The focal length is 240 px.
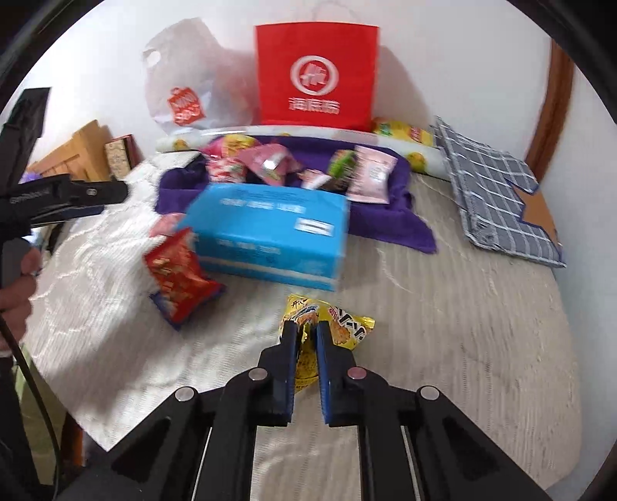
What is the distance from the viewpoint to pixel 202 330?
19.6 cm

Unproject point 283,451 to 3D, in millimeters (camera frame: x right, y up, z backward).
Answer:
(-16, -135, -136)

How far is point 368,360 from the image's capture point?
0.599ft

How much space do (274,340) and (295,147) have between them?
1.141 ft

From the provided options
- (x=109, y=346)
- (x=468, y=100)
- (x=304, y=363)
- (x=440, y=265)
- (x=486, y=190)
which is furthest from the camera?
(x=468, y=100)

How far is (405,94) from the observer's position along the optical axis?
1.305ft

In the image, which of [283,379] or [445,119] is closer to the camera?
[283,379]

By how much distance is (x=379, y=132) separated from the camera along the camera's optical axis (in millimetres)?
411

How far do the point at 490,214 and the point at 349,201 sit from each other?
221 mm

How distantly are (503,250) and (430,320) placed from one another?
182 millimetres

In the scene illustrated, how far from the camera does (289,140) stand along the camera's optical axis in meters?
0.39

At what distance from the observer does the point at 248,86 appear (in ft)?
1.37

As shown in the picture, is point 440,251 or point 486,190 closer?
point 440,251

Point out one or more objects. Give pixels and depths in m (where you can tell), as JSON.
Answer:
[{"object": "yellow snack packet", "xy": [339, 326]}, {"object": "checked grey cloth", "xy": [498, 200], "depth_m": 0.292}, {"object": "red snack packet", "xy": [176, 276], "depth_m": 0.179}, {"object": "blue tissue pack", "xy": [270, 235], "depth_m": 0.191}]

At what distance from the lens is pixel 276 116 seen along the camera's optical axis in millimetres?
422

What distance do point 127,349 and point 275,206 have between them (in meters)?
0.20

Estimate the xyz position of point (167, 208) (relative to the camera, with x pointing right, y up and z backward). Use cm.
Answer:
(-19.7, 8.5, -29.2)

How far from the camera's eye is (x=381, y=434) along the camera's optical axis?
0.162 feet
